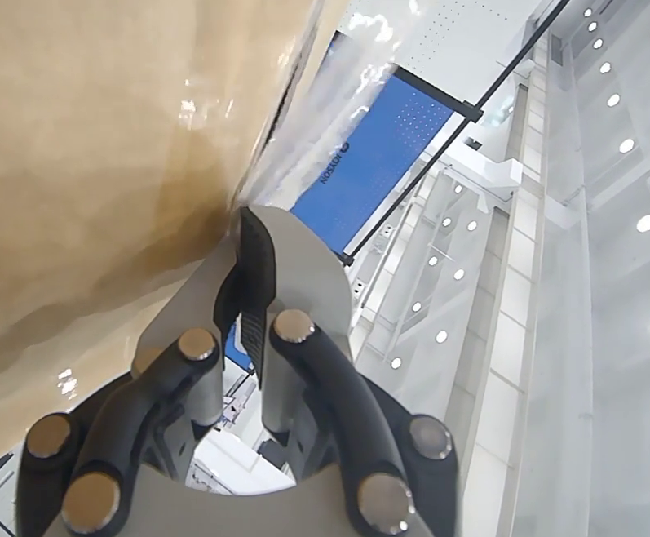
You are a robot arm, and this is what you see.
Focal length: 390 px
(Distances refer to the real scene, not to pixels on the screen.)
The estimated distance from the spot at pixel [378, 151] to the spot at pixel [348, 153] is 0.21 metres.
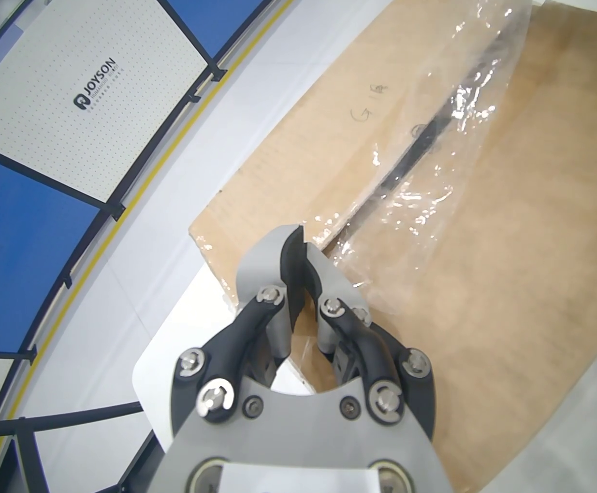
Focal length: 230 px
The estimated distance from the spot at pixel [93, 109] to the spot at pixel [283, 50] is 1.43 metres.
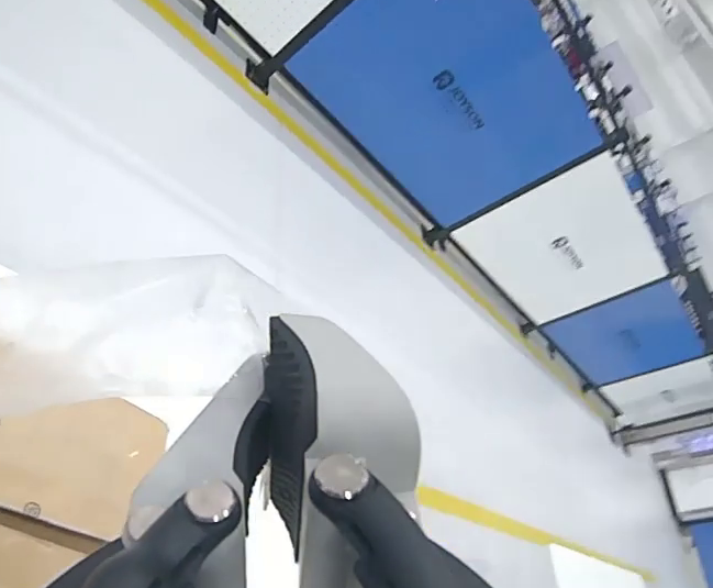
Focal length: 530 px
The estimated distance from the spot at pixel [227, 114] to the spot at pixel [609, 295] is 3.11 metres.
